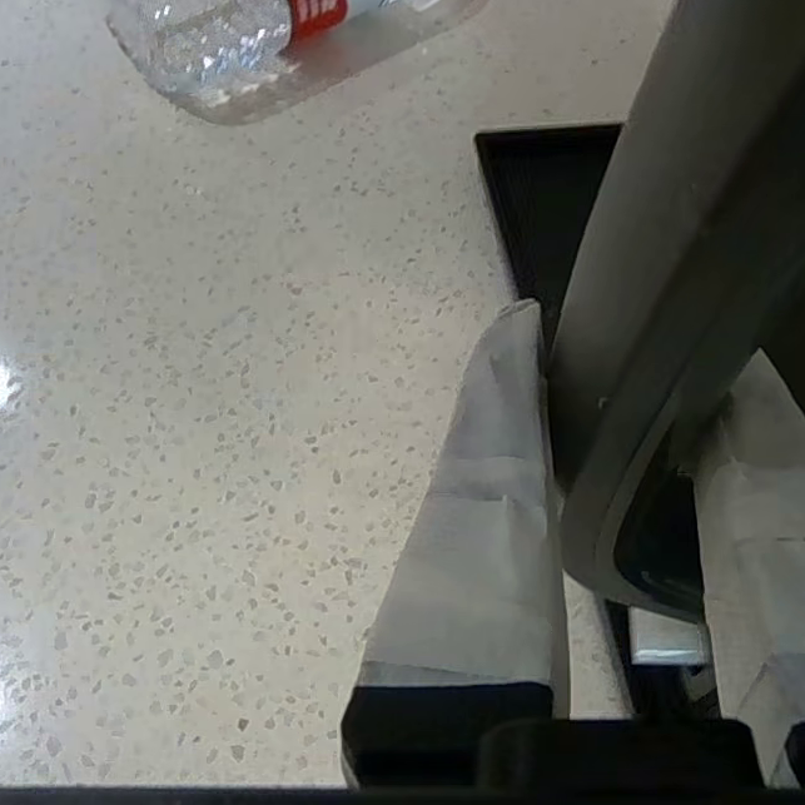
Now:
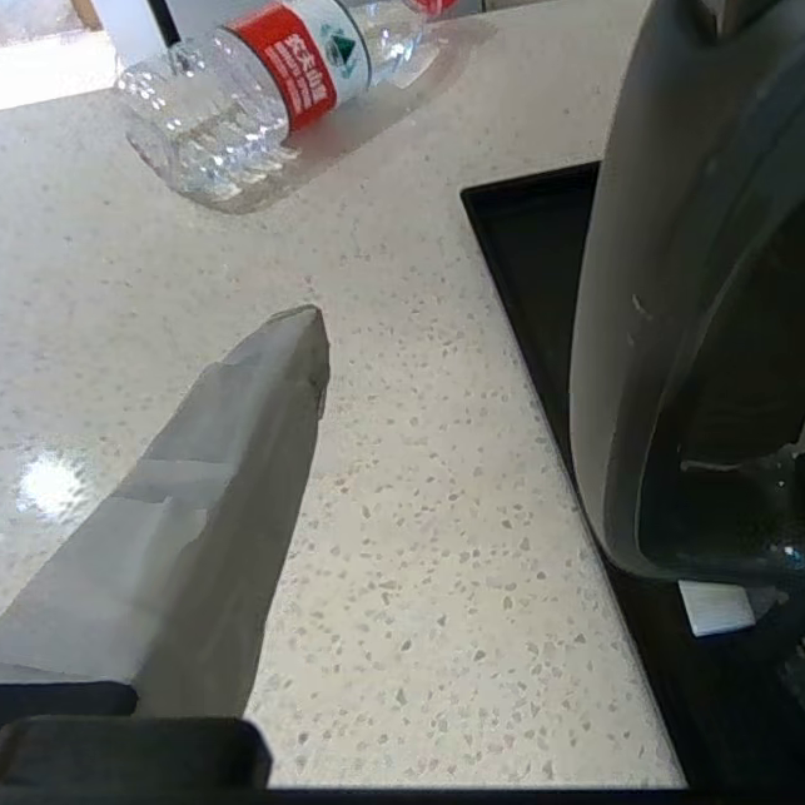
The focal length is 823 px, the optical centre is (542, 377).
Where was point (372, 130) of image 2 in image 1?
[381, 53]
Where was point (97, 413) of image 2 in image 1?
[41, 329]
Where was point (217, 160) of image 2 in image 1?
[206, 61]
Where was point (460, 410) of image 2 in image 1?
[449, 376]
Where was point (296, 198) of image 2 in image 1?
[290, 116]
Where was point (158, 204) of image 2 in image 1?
[133, 101]
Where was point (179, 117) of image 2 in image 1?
[168, 5]
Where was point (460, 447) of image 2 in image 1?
[446, 418]
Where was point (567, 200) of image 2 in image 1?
[587, 161]
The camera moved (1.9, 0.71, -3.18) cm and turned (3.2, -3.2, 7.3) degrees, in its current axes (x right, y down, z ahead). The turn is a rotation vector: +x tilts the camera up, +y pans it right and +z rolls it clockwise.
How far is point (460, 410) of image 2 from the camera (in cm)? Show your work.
Match in image 1: (449, 376)
Lens distortion: small
Without the rotation = (449, 376) rotated by (-3.2, 3.2, -7.3) degrees = (499, 431)
Disparity in x = 499 - 460 = 39 px
Pixels from centre = 499 - 542 = -43 px
Depth = (focal length * move right - pixels from centre * move ahead) / disparity = (823 * 1.9 - (-43) * (-3.18)) / 39 = (1563.7 - 136.74) / 39 = 1426.96 / 39 = 36.6 cm
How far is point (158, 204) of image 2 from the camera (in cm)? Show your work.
Match in image 1: (133, 101)
Lens distortion: small
Without the rotation = (133, 101) rotated by (-3.2, 3.2, -7.3) degrees = (167, 206)
Disparity in x = 167 - 158 = 9 px, too small to triangulate
Depth by eye ≈ 45.9 cm
